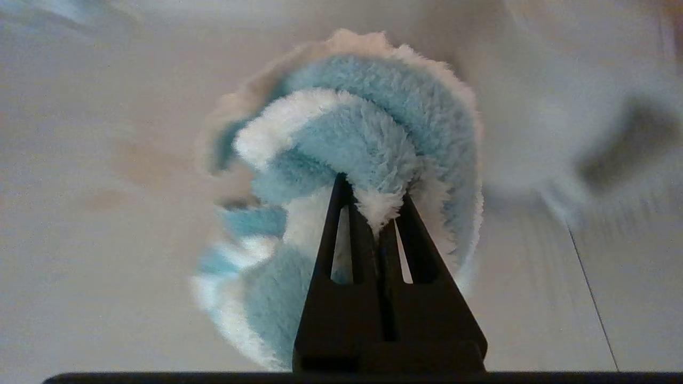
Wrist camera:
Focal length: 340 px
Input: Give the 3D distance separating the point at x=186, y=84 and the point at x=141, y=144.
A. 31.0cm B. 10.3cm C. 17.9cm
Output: B
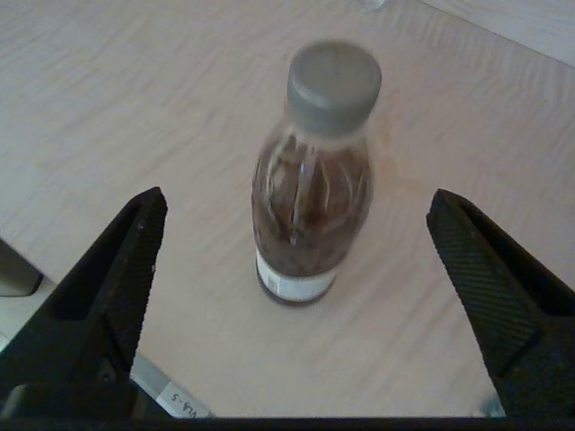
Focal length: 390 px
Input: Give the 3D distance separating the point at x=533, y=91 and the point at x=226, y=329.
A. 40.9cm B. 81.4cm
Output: A
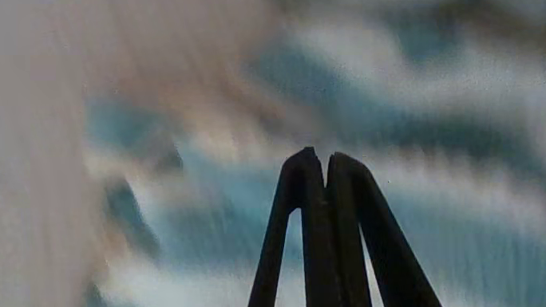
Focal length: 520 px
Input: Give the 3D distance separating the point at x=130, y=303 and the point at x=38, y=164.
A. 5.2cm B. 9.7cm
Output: B
